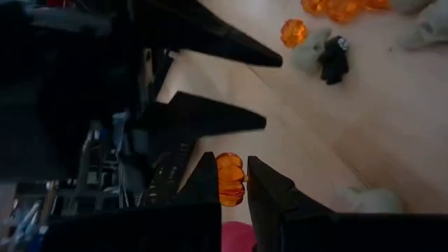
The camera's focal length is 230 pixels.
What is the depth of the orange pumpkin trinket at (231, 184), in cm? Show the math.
Physical span ≈ 2.5 cm
Edge pixels: (229, 153), (233, 206)
Apparent span = √((233 - 229)² + (206 - 153)²) = 53 px
Depth = focal length × physical span / apparent span = 230 × 2.5 / 53 = 10.8 cm
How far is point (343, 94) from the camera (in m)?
0.15
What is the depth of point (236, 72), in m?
0.27
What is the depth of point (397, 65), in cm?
13.2
